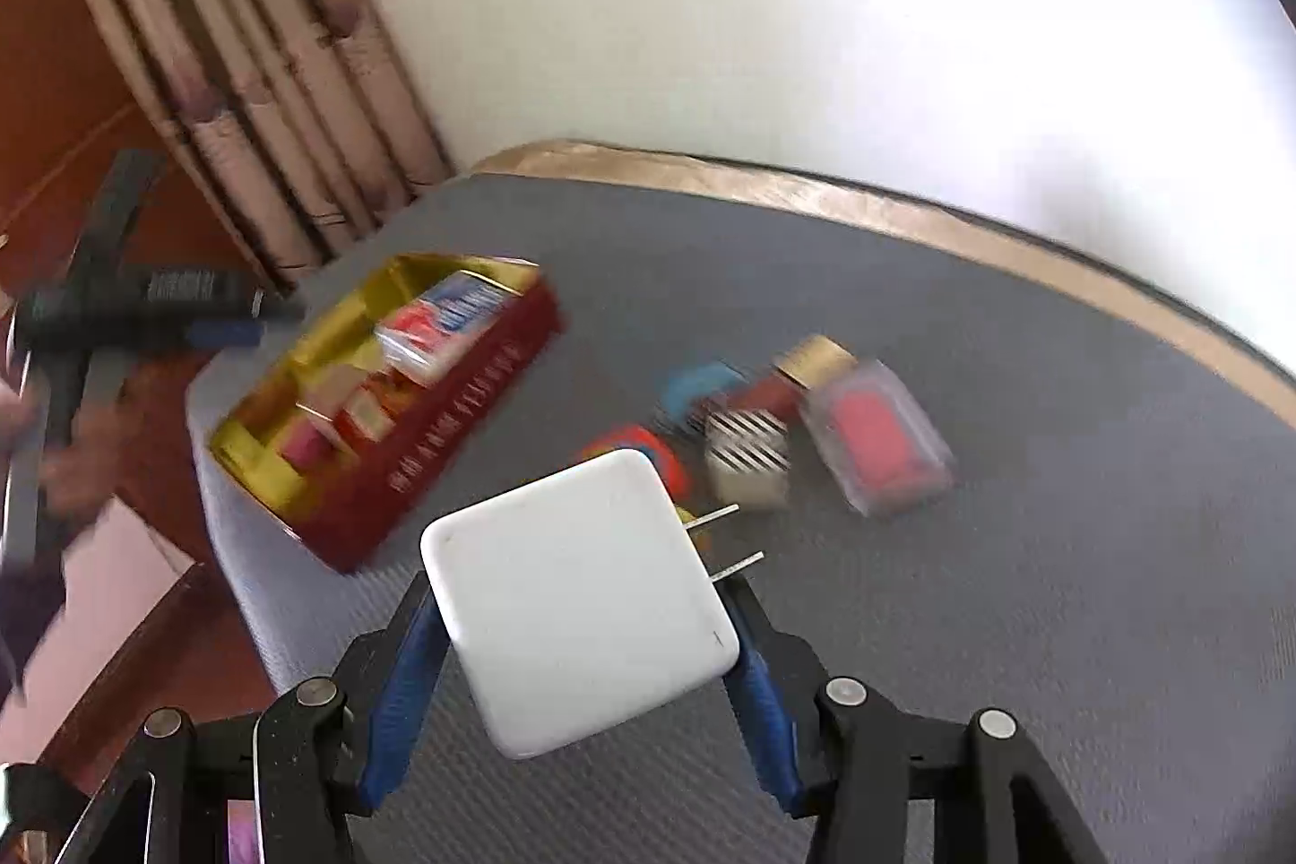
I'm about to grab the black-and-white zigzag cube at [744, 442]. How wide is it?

3.6cm

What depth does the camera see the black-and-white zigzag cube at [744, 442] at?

23.1cm

